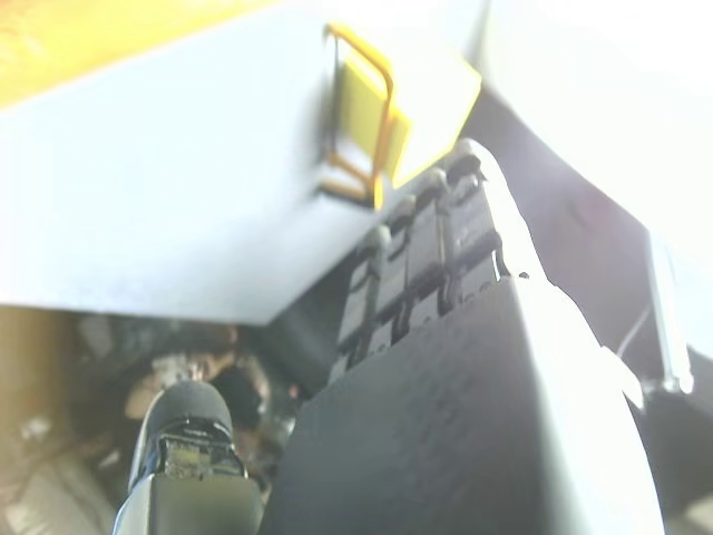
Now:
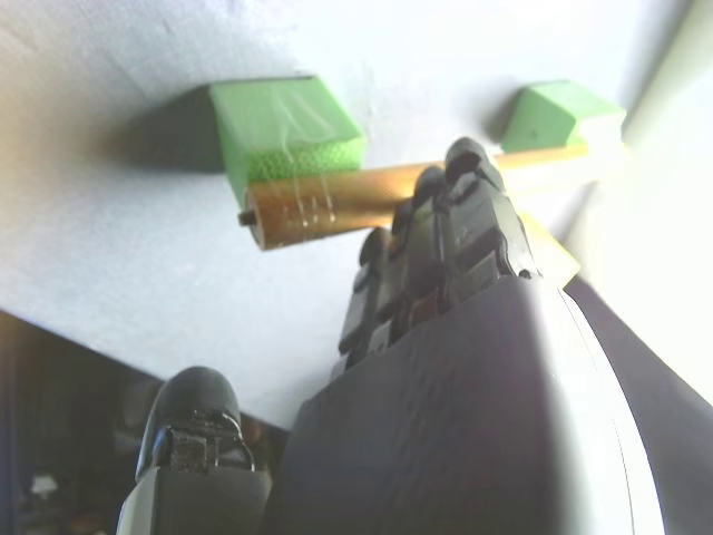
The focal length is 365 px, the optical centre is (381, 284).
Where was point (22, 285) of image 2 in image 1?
out of view
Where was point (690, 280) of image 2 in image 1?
[601, 80]
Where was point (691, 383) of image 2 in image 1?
[605, 192]
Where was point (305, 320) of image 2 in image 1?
[190, 209]
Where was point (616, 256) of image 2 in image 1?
[529, 68]
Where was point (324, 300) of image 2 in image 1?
[201, 181]
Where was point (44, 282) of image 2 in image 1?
out of view
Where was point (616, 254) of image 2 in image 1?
[529, 65]
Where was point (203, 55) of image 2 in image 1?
out of view
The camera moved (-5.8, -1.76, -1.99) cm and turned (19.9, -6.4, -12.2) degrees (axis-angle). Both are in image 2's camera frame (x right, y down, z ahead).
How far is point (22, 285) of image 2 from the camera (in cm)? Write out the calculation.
In image 1: out of view, so can't triangulate
Depth by eye ≈ 22.1 cm
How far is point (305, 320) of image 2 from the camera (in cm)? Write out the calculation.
In image 1: (190, 209)
Lens distortion: small
Corrected for the turn = (190, 209) rotated by (-19.9, 6.4, 12.2) degrees = (249, 305)
Disparity in x = 249 − 305 = -56 px
Pixels from centre = 249 − 381 = -132 px
Depth = (focal length × move right − pixels from centre × move ahead) / disparity = (365 × (-5.8) − (-132) × (-1.99)) / (-56) = (-2117 − 262.68) / (-56) = -2379.68 / (-56) = 42.5 cm
